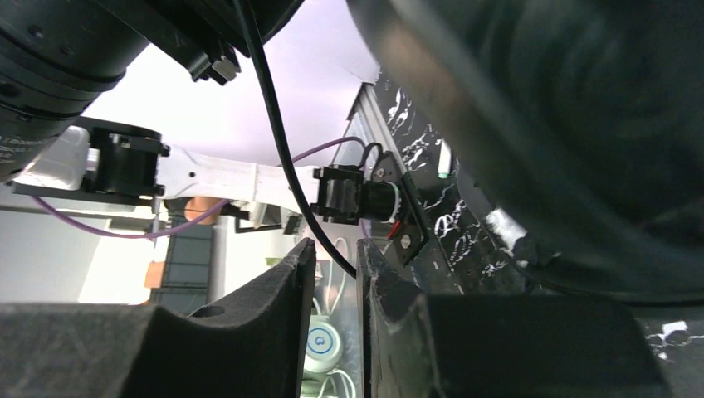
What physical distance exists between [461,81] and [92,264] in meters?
2.874

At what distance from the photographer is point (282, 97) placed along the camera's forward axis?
2.398 ft

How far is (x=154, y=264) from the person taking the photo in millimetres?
2362

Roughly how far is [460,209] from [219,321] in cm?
40.4

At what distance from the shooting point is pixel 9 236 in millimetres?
2280

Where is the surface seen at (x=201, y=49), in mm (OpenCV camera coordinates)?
(-55, -55, 129)

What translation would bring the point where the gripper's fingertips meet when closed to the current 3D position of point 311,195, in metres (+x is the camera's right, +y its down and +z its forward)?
(-0.047, -0.028, 0.336)

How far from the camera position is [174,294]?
226.5 cm

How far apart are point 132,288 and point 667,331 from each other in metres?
2.698

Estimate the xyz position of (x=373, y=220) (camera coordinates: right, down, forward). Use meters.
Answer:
(0.031, 0.027, 0.552)

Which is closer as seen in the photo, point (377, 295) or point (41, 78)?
point (377, 295)

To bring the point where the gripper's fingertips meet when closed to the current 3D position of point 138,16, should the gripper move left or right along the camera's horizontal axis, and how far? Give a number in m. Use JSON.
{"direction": "left", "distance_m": 0.062}

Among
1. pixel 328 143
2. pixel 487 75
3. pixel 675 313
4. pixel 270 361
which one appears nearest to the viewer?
pixel 270 361

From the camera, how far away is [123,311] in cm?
3.4

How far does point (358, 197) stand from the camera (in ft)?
1.676

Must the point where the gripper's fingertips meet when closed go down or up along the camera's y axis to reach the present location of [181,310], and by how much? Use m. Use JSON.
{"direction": "down", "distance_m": 0.650}

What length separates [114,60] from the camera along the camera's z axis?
0.449ft

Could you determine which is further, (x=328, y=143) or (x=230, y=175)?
(x=328, y=143)

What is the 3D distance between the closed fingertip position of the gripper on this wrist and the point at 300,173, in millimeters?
338

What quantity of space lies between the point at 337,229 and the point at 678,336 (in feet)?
2.066

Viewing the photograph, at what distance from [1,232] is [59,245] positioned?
0.329 meters

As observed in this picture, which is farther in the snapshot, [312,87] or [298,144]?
[298,144]

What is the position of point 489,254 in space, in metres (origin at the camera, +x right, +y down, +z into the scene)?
(0.146, 0.055, 0.384)

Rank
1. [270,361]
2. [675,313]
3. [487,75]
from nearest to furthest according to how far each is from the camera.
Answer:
[270,361], [487,75], [675,313]

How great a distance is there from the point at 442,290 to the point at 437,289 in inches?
0.41

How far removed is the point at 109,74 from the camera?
0.467 ft

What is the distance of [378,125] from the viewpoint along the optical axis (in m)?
0.676
